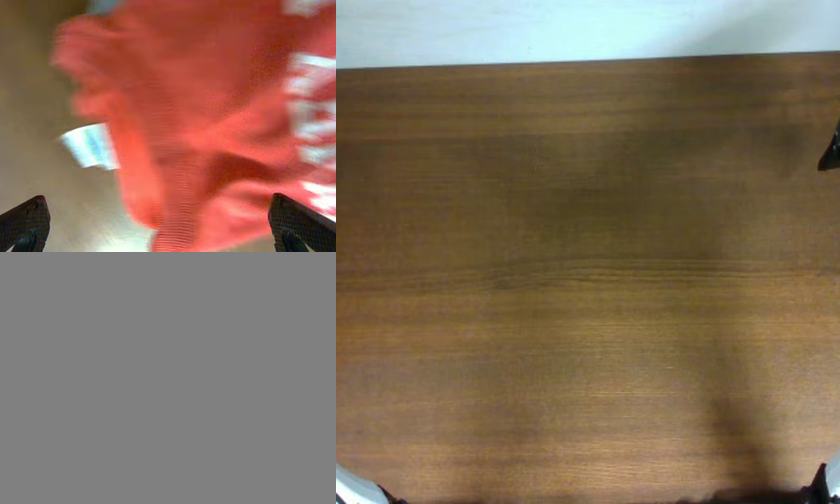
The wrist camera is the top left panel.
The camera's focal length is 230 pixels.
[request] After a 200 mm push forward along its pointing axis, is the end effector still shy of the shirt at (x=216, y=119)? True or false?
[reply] False
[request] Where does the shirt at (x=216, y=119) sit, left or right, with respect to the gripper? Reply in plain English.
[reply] Relative to the gripper, the shirt at (x=216, y=119) is on the right.
